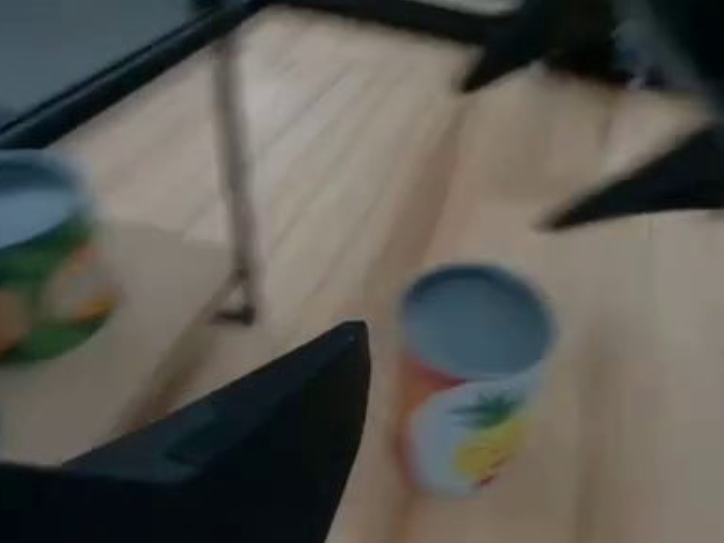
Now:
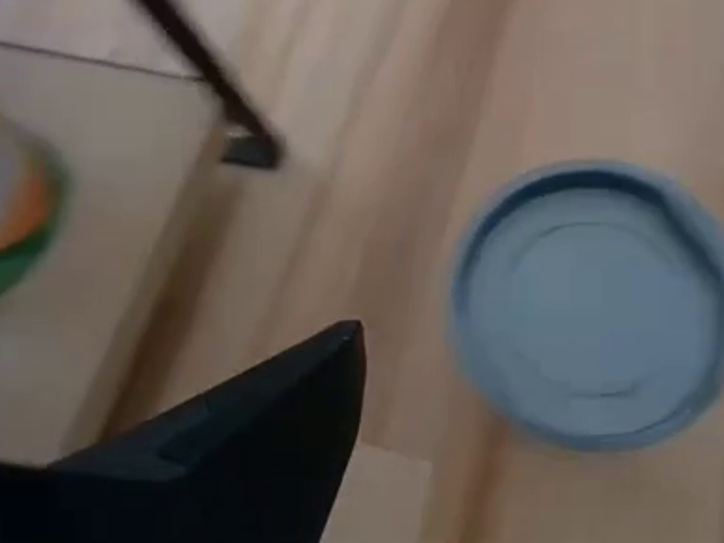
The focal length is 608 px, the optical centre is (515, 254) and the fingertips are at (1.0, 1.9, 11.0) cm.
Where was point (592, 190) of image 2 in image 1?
[479, 282]
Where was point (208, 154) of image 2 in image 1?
[212, 304]
